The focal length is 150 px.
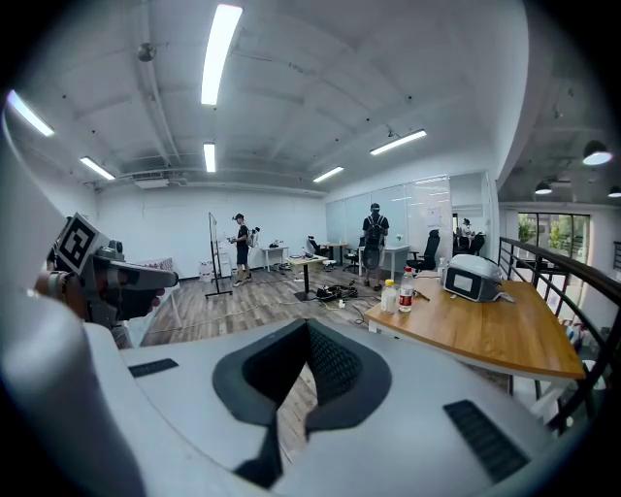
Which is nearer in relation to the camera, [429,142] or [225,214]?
[429,142]

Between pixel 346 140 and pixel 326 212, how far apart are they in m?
3.129

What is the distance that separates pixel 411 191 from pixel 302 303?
3779 millimetres

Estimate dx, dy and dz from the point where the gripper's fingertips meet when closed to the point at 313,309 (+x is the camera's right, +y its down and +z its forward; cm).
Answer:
(6.5, 93.8, 211.9)

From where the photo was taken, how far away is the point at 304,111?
2.477m

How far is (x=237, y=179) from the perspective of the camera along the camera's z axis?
13.741ft

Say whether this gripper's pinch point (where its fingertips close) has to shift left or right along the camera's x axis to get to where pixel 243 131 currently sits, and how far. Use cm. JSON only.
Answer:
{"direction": "left", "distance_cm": 162.9}

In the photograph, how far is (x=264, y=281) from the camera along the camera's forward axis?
3690 millimetres

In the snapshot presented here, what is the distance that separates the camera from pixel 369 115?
254.9 centimetres

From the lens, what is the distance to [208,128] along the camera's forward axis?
237.5 cm

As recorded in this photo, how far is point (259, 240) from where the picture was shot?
4939 millimetres

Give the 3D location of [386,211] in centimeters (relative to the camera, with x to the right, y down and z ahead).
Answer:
(222.1, -104.4, 391.4)

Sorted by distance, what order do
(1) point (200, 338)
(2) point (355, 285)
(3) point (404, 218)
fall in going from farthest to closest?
(3) point (404, 218) > (2) point (355, 285) > (1) point (200, 338)

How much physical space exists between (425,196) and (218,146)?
554.4 cm

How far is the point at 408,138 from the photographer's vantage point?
2.021m

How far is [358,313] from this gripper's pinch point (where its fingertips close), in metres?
2.222

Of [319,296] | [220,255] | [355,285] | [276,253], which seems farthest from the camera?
[276,253]

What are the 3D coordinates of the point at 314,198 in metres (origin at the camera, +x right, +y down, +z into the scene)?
(0.198, -2.080, 6.092)

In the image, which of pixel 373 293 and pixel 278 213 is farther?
pixel 278 213

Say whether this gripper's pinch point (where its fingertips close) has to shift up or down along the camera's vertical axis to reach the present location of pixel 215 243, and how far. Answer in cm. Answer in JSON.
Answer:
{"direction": "up", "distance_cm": 14.7}

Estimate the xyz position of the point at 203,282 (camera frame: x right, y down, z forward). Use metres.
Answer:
(-3.058, 1.030, 3.588)

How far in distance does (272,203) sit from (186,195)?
2923 mm

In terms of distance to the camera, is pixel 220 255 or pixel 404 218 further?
pixel 220 255

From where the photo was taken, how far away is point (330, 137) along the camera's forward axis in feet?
11.520

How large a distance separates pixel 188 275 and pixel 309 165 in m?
5.577

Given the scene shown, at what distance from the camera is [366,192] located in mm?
4438

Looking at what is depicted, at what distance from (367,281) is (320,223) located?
366.7cm
